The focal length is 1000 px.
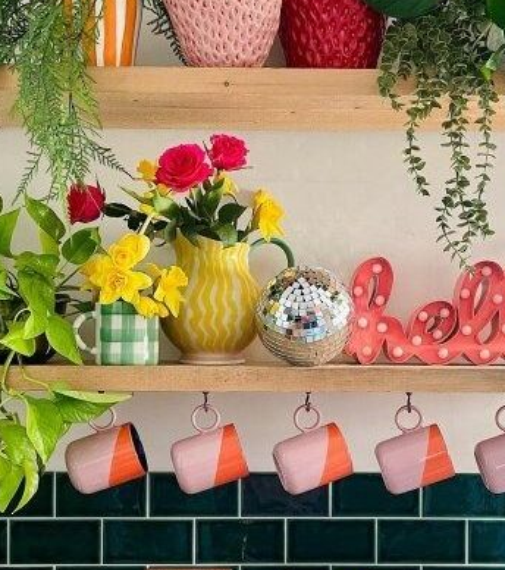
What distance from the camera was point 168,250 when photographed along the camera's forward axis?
1740mm

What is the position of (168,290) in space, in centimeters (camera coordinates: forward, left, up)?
(146, 12, -1)

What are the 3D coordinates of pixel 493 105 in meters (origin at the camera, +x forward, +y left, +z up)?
(1.54, -0.37, 0.27)

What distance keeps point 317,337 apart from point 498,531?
0.57m

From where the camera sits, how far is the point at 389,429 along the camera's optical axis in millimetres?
1748

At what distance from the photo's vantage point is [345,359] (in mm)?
1693

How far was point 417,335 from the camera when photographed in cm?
160

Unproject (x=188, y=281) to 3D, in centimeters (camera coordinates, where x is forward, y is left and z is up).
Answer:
(153, 10, 0)

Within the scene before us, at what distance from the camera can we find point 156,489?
174 cm

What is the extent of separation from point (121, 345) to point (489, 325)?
2.14 feet

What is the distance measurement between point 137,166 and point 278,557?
0.71 meters

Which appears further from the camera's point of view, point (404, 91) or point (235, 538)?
point (235, 538)

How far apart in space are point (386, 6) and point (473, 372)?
532 mm

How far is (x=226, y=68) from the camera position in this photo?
142cm

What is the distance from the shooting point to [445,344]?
5.21 feet

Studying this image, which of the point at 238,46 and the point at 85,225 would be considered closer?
the point at 238,46

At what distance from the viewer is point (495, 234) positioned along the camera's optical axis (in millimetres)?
1750

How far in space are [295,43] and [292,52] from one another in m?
0.02

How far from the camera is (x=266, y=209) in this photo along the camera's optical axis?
1.55 m

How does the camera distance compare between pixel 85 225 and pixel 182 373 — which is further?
pixel 85 225

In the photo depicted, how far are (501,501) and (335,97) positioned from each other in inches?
30.3
